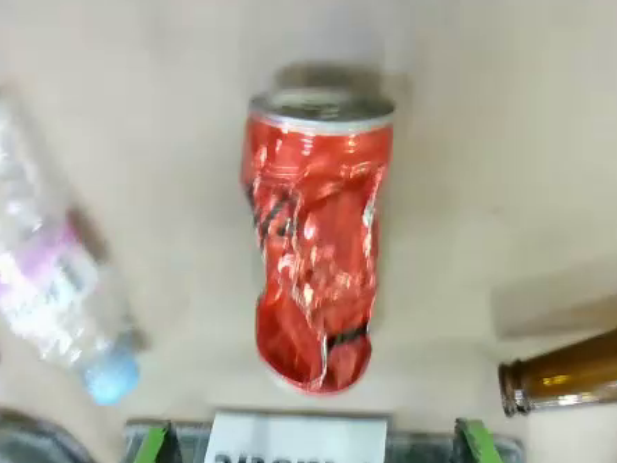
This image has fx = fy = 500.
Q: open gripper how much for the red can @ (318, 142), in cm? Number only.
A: 4.5
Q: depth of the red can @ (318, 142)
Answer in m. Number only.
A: 0.151
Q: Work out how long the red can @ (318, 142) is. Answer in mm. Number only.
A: 121
